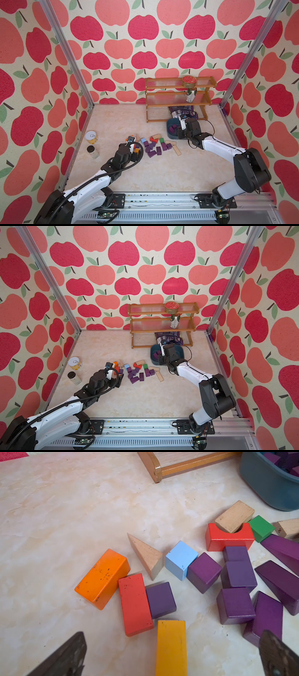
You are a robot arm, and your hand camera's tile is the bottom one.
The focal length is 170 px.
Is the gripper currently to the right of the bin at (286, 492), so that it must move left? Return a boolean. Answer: false
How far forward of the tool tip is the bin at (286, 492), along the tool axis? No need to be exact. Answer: about 20 cm
